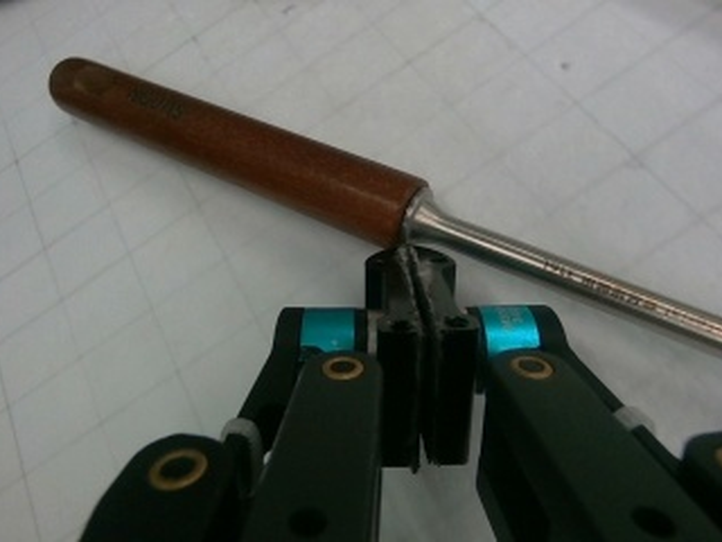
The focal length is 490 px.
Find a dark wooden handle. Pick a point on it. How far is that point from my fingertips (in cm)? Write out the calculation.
Where the fingertips would meet: at (393, 298), depth ≈ 11.2 cm
Dark wooden handle: at (328, 184), depth ≈ 11.7 cm
Forward = object depth − fingertip depth = 11.7 − 11.2 = 0.5 cm
Right of the fingertips ≈ -1.5 cm
Down from the fingertips ≈ -2.7 cm
Total distance = √(forward² + right² + down²) = √(0.5² + (-1.5)² + (-2.7)²) = 3.1 cm
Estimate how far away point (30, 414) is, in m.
0.129
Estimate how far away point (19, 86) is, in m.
0.176
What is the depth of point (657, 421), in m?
0.094
